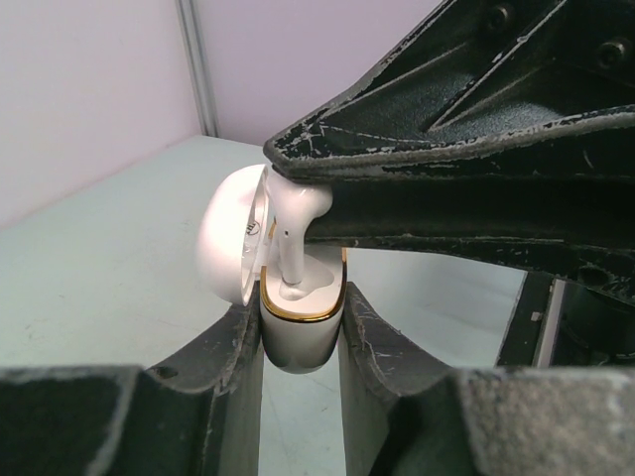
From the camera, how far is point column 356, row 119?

It's 10.0 centimetres away.

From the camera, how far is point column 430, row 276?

It's 50.4 centimetres away.

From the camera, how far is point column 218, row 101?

It's 91.4 centimetres away.

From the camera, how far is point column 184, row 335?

It's 44.4 centimetres away.

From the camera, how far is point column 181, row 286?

It's 51.2 centimetres away.

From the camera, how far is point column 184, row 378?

It's 6.9 centimetres away.

